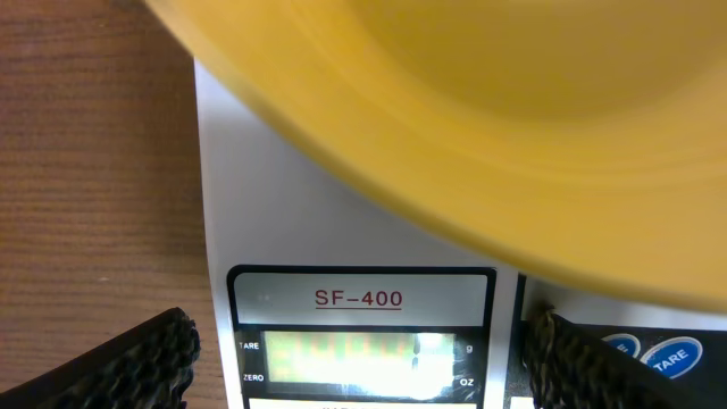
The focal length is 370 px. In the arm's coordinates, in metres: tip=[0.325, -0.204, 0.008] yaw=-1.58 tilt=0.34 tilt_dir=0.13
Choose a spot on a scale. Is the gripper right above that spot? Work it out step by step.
Scale: at (369, 316)
Going straight down, the gripper lands at: (362, 334)
Gap right in the picture ≈ 0.002 m
Gap up in the picture ≈ 0.005 m
Picture right, in the arm's axes = (cos(yaw), sin(yaw)) = (cos(-1.58), sin(-1.58)) = (-0.009, -1.000)
Picture up, in the arm's axes = (-sin(yaw), cos(yaw)) = (1.000, -0.009)
Move = gap right × picture right + gap up × picture up = 0.002 × (-0.009, -1.000) + 0.005 × (1.000, -0.009) = (0.005, -0.002) m
Goal = tip + move = (0.325, -0.204) + (0.005, -0.002) = (0.330, -0.206) m
Distance to move = √(0.005² + (-0.002)²) = 0.005 m
Lined up (within 0.02 m)? 0.005 < 0.02, so yes
